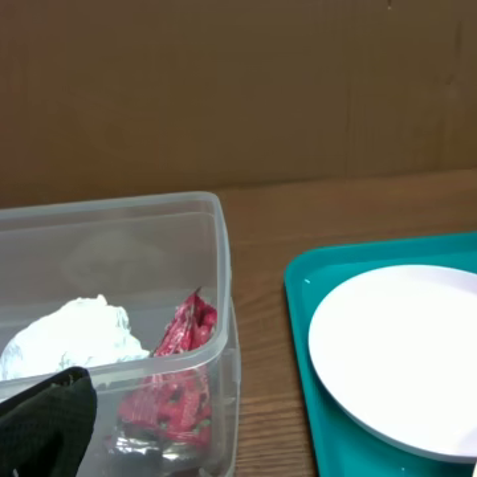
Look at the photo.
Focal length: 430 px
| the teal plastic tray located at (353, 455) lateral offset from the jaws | 3.0 centimetres right |
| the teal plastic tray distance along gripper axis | 10.3 centimetres |
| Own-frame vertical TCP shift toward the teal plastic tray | Down |
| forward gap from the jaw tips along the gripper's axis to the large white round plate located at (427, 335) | 20.0 centimetres |
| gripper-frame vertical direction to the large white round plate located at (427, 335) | Down |
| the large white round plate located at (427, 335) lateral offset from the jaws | 9.7 centimetres right |
